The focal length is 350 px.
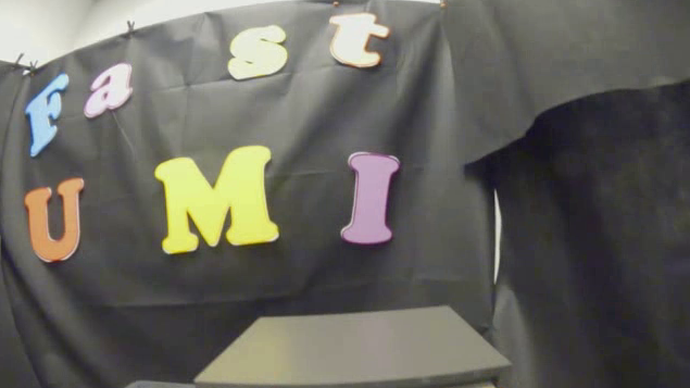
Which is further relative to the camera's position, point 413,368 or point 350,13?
point 350,13

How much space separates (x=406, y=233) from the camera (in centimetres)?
100.7

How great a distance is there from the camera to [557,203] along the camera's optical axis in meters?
0.653

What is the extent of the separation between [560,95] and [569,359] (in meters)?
0.640

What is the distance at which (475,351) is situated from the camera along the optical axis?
0.380m

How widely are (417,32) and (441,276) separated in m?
0.969

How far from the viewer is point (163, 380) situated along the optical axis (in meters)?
0.883

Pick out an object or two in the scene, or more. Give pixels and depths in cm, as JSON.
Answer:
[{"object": "flat grey lid", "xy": [352, 346], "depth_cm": 44.7}]

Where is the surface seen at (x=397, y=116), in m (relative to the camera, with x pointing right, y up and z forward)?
(0.151, 0.276, 1.048)

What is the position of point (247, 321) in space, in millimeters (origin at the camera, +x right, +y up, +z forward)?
(-300, -413, 942)

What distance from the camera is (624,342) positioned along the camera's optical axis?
429 millimetres

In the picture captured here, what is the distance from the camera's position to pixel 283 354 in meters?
0.424

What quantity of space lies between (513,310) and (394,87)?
0.843m

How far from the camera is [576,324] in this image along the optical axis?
57.3cm

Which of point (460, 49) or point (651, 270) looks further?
point (460, 49)

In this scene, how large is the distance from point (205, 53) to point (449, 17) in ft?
2.656

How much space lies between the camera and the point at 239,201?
986mm

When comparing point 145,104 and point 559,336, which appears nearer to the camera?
point 559,336
